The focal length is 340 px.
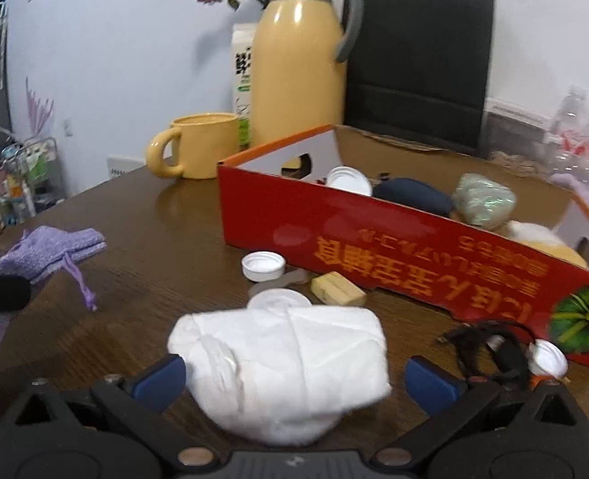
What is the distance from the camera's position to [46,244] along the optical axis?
15.6 centimetres

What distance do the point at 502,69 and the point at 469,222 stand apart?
359 mm

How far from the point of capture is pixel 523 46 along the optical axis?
415 mm

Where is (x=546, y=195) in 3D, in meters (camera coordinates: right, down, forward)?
(0.295, -0.062, 0.315)

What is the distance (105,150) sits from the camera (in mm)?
1154

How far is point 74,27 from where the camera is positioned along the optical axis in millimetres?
973

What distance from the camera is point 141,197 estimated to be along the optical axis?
381 millimetres

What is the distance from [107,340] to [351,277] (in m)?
0.169

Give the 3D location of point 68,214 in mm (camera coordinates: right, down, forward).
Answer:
(-276, -39, 346)

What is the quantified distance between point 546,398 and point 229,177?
0.760 ft

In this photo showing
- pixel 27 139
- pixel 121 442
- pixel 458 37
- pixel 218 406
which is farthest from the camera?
pixel 27 139

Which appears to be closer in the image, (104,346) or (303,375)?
(303,375)

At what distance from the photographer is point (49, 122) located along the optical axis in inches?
53.04

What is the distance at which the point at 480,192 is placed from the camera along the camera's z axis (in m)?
0.310

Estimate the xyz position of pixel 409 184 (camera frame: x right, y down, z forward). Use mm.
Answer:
(99, -49, 277)

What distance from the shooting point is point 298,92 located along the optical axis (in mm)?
416

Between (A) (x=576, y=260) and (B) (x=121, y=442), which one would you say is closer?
(B) (x=121, y=442)

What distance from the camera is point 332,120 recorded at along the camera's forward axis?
1.478 feet

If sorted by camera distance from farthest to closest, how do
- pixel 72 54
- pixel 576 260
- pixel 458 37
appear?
pixel 72 54
pixel 458 37
pixel 576 260

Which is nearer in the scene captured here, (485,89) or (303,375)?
(303,375)

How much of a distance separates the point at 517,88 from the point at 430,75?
0.603 feet

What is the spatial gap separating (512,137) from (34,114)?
7.115ft

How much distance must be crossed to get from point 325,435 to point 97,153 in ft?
4.642
